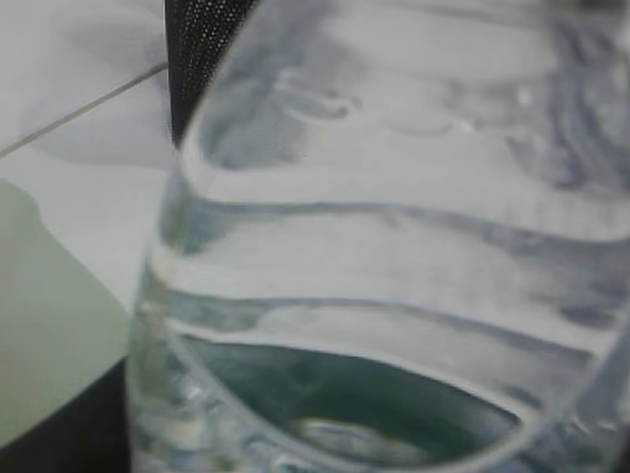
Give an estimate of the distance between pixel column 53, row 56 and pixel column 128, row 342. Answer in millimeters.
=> 223 mm
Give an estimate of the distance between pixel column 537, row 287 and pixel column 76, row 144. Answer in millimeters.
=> 215 mm
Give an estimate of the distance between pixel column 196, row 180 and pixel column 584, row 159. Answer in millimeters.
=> 207 mm
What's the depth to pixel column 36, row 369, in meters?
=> 0.189 m
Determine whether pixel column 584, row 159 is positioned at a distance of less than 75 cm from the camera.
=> yes
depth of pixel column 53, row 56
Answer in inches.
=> 13.8 in
